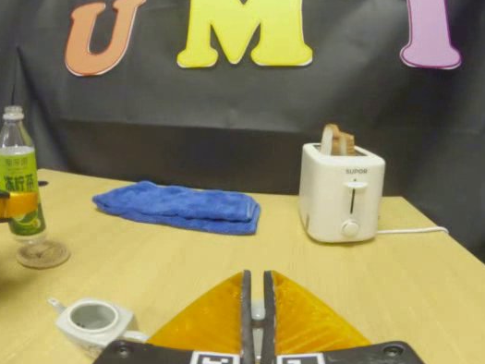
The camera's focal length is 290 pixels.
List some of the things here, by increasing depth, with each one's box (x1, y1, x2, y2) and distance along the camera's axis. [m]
round coaster: [17, 238, 70, 269]; 0.344 m
white toaster: [299, 143, 385, 243]; 0.465 m
blue towel: [92, 181, 260, 235]; 0.563 m

